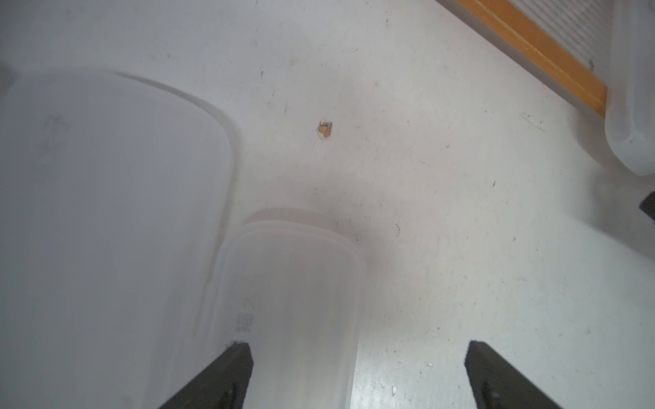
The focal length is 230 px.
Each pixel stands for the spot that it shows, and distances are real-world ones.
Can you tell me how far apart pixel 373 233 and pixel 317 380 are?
0.086 metres

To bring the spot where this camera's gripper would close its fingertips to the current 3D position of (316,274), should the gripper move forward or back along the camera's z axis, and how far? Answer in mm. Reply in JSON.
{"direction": "forward", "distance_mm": 39}

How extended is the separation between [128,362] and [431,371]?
16.8cm

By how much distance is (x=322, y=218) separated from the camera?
0.139 m

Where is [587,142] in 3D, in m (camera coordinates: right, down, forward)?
(0.261, -0.076, 0.246)

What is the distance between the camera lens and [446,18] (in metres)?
0.192

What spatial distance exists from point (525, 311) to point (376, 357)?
0.457ft

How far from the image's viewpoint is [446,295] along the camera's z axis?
0.166 metres

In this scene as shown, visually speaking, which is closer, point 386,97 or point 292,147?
point 292,147

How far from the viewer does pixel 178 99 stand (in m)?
0.120

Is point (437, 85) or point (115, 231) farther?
point (437, 85)

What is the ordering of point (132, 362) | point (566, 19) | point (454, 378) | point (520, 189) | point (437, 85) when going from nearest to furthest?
1. point (132, 362)
2. point (454, 378)
3. point (437, 85)
4. point (520, 189)
5. point (566, 19)

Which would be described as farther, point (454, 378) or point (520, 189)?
point (520, 189)

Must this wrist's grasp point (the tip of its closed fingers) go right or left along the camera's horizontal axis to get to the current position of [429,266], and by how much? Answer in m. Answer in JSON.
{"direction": "right", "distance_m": 0.061}

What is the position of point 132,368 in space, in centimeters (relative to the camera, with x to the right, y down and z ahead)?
(-9.3, 6.3, 10.1)

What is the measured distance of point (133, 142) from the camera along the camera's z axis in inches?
4.32

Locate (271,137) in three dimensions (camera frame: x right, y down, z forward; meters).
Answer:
(-0.042, -0.044, 0.134)

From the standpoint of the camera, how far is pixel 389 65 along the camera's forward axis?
170 mm

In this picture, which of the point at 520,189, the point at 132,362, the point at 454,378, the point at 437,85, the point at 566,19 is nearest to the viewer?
the point at 132,362

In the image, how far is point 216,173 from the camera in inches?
4.74

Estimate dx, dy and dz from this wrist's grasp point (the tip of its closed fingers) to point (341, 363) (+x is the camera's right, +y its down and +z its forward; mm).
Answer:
(-2, 31, 40)

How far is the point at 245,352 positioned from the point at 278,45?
0.522 feet

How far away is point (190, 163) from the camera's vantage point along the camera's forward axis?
0.117 metres

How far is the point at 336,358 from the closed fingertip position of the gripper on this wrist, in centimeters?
4.8

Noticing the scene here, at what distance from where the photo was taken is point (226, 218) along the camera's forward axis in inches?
4.73

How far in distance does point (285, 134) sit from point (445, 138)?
0.406 feet

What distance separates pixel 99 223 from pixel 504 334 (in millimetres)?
262
